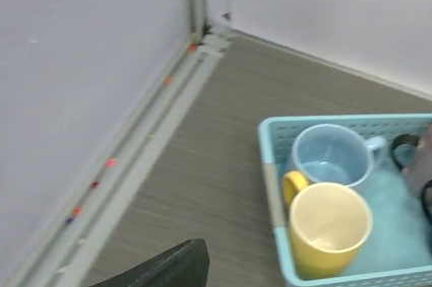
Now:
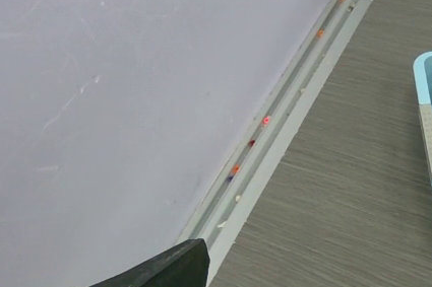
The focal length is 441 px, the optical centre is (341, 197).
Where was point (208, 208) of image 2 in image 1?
[44, 252]
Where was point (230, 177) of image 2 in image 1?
[69, 220]
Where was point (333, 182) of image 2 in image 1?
[183, 226]
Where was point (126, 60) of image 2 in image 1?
out of view
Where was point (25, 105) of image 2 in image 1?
out of view
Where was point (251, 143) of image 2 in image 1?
[94, 185]
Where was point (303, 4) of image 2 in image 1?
[152, 52]
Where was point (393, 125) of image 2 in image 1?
[239, 175]
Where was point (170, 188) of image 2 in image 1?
[1, 233]
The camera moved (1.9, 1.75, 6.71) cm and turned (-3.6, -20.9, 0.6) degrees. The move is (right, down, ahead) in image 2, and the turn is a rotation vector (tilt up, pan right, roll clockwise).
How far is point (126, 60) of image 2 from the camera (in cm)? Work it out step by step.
Same point in image 1: out of view, so can't triangulate
Depth ≈ 36.5 cm
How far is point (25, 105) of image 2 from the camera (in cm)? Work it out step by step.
Same point in image 1: out of view, so can't triangulate
Depth ≈ 30.0 cm
